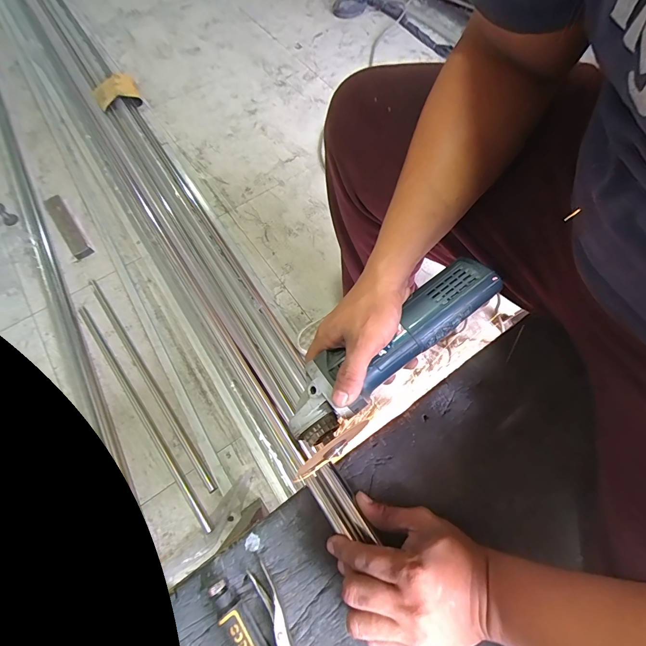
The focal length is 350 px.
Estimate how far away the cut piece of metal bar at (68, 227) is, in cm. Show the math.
Endpoints: (50, 197), (85, 257)
True size ≈ 21.0 cm
Apparent size = sqrt((85 - 50)^2 + (257 - 197)^2) = 69 px
Distance = focal length * true size / apparent size = 350 * 21.0 / 69 = 106.5 cm
